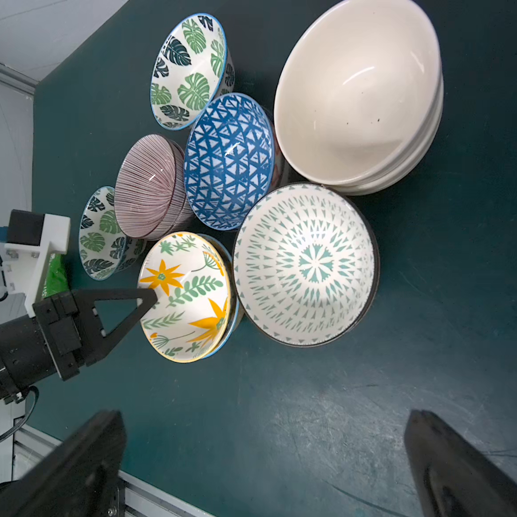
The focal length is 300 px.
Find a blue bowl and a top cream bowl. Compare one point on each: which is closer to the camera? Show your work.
Blue bowl: at (229, 158), depth ≈ 33.3 cm
Top cream bowl: at (362, 67), depth ≈ 23.8 cm
Depths: 23.8 < 33.3
Closer to the camera: top cream bowl
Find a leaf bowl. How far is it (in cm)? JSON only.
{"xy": [185, 272], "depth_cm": 33.8}
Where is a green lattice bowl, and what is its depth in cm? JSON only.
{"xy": [306, 254], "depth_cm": 27.8}
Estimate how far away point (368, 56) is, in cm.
22.9
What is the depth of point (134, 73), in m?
0.496
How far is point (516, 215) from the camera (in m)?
0.220
